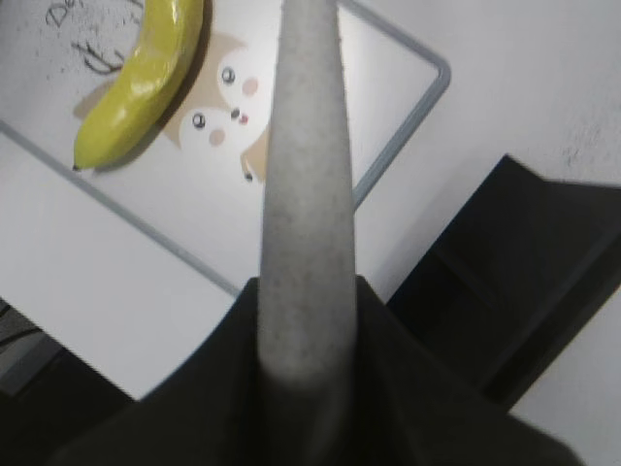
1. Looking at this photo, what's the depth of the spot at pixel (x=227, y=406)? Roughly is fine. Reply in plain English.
The camera sees the spot at pixel (x=227, y=406) at a depth of 3 inches.
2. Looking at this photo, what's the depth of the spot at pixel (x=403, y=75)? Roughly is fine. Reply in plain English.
The camera sees the spot at pixel (x=403, y=75) at a depth of 12 inches.
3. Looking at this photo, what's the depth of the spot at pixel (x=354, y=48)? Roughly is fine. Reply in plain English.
The camera sees the spot at pixel (x=354, y=48) at a depth of 12 inches.
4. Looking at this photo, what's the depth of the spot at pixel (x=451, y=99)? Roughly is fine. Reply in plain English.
The camera sees the spot at pixel (x=451, y=99) at a depth of 12 inches.
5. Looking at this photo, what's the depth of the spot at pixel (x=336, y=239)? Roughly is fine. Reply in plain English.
The camera sees the spot at pixel (x=336, y=239) at a depth of 3 inches.
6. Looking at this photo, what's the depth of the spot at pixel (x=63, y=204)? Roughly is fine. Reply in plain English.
The camera sees the spot at pixel (x=63, y=204) at a depth of 14 inches.
